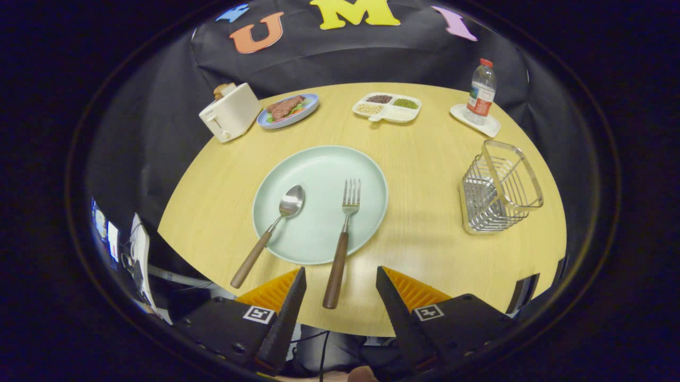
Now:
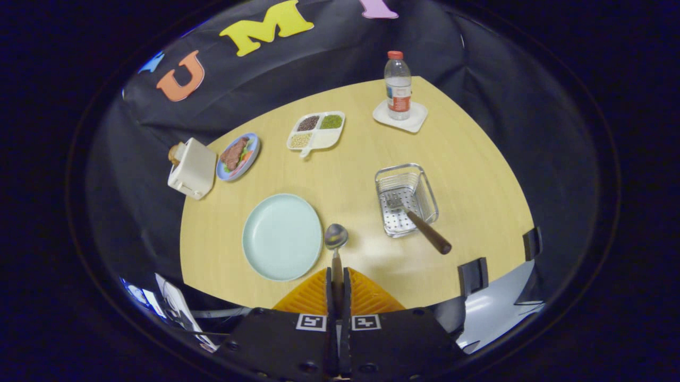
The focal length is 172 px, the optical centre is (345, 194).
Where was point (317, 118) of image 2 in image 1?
[390, 97]
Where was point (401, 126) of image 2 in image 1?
[478, 128]
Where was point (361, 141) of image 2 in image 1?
[437, 127]
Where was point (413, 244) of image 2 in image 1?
[485, 244]
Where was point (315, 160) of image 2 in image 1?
[383, 130]
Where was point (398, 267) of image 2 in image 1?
[465, 271]
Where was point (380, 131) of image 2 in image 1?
[455, 125]
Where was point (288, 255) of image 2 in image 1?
[315, 226]
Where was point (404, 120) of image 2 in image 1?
[479, 125]
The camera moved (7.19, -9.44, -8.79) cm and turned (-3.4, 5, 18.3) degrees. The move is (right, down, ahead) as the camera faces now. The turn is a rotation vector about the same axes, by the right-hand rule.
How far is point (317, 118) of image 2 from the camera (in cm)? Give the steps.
Same point in image 1: (390, 97)
Lens distortion: too large to triangulate
Depth ≈ 47.7 cm
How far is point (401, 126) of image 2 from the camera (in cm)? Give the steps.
Same point in image 1: (478, 128)
Lens distortion: too large to triangulate
Depth ≈ 39.1 cm
